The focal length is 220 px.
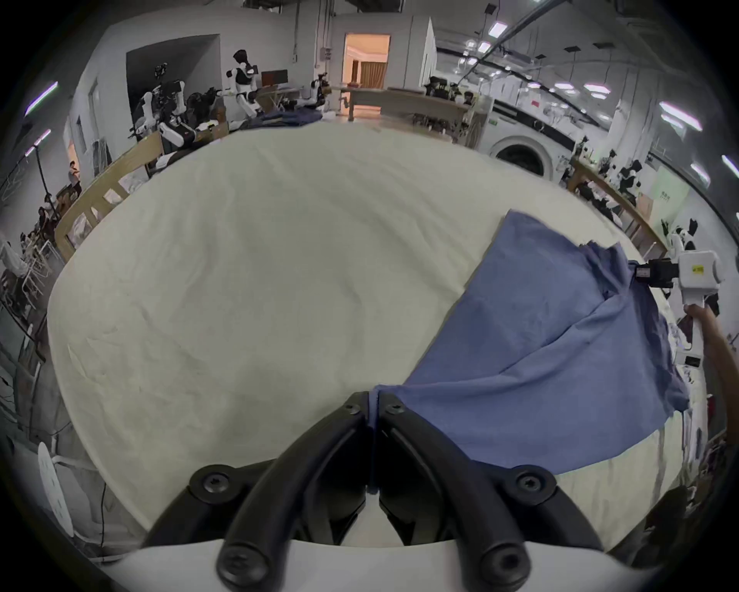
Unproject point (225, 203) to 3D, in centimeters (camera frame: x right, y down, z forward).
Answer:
(-21.0, -13.5, 25.6)

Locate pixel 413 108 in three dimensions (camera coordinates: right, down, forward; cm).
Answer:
(26.6, -114.3, 99.2)

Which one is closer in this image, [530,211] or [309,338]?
[309,338]

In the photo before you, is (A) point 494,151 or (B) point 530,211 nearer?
(B) point 530,211

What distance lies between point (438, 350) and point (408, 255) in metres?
0.10

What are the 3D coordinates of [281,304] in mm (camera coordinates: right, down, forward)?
(-72, 7, 170)

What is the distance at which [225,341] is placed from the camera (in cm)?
14.5

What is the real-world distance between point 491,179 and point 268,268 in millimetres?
530

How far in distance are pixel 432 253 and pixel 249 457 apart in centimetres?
24.2

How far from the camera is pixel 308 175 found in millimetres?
318

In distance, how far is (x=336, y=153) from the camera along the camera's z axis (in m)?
0.40

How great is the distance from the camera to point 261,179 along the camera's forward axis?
302 millimetres

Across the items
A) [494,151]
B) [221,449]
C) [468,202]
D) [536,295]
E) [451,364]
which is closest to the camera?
[221,449]

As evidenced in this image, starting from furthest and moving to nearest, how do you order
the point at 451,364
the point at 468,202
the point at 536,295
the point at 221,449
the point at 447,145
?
the point at 447,145, the point at 468,202, the point at 536,295, the point at 451,364, the point at 221,449

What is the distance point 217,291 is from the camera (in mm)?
169

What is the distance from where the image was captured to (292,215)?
0.798ft

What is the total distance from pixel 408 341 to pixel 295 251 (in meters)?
0.14

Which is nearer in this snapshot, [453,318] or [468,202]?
[453,318]

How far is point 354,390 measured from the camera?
0.454ft

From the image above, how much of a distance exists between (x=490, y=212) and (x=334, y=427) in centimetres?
36.8

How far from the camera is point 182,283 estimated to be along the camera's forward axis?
0.555ft

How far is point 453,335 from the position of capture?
0.17 m

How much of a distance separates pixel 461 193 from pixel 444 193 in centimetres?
4.1
